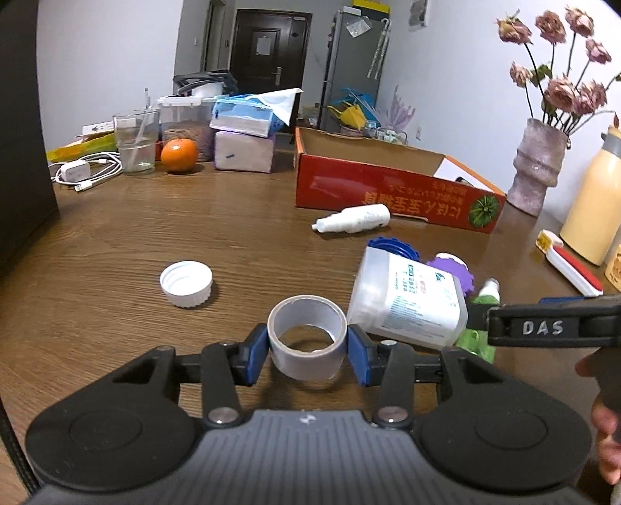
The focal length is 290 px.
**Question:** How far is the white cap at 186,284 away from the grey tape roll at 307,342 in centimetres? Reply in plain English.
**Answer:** About 10.0 cm, straight-line.

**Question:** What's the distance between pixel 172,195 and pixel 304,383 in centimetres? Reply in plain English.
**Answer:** approx 32.1 cm

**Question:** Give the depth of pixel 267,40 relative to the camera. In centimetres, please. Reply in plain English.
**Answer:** Depth: 355.7 cm.

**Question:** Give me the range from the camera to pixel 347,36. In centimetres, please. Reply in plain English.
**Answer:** I'd estimate 230.7 cm.

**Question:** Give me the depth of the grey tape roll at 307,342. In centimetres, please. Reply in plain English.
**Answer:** It's roughly 19.7 cm from the lens.

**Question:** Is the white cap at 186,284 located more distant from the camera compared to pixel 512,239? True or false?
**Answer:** false

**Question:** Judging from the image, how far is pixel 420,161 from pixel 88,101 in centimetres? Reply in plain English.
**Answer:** I get 312.0 cm.

